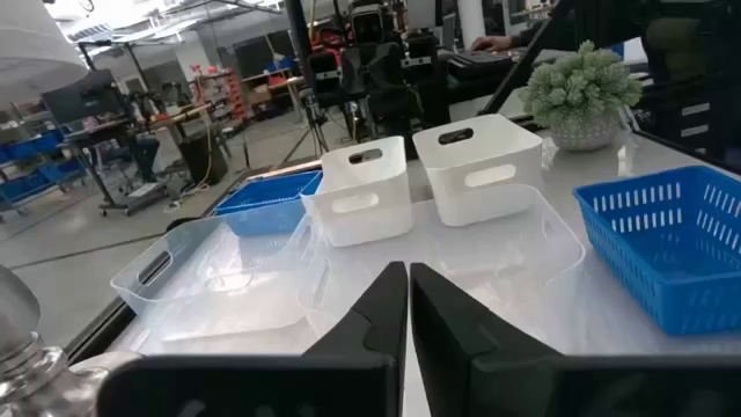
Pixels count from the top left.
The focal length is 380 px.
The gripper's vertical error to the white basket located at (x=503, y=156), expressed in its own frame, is 1.3 inches down.
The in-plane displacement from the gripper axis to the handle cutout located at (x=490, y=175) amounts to 5.1 inches to the right and 2.3 inches down.
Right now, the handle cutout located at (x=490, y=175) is 14.7 inches from the gripper tips.
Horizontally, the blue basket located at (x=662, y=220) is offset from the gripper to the right.
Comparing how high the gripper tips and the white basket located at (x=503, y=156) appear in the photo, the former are lower.
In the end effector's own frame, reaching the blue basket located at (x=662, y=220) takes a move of 10.3 inches to the right, 2.8 inches down and 9.1 inches forward.
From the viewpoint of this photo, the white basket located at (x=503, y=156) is 17.3 inches away.
